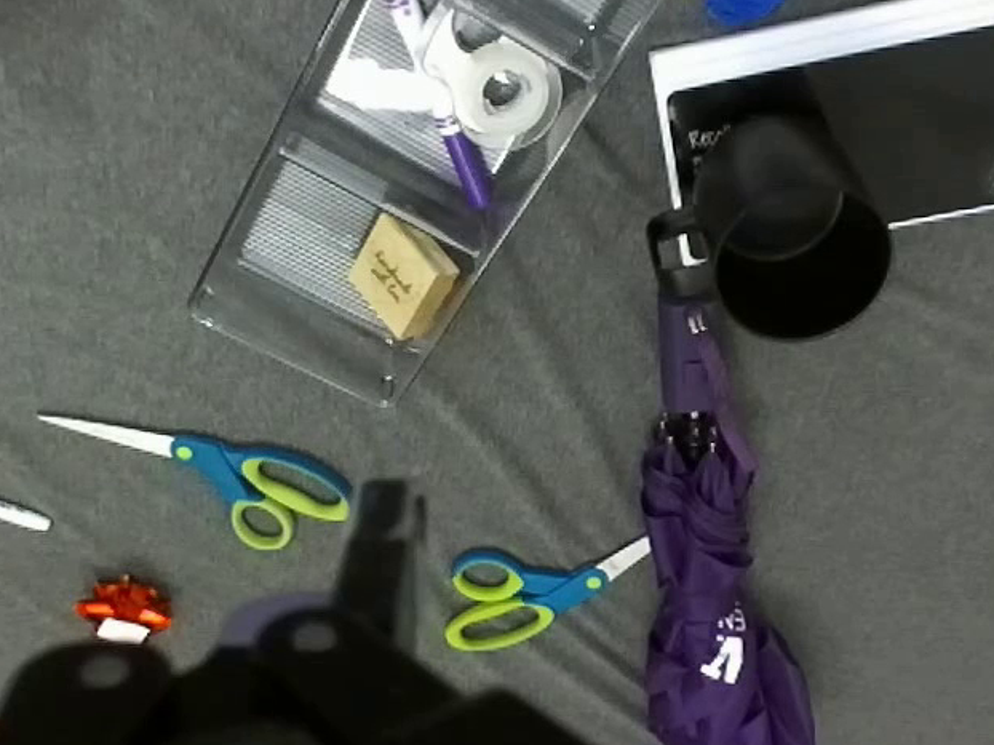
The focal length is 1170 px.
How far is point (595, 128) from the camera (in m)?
0.64
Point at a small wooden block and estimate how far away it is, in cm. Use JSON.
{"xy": [405, 270], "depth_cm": 64.1}
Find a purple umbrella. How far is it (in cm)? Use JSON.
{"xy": [724, 681], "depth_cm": 78.6}
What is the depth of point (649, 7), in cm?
59.3
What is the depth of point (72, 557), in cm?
82.6
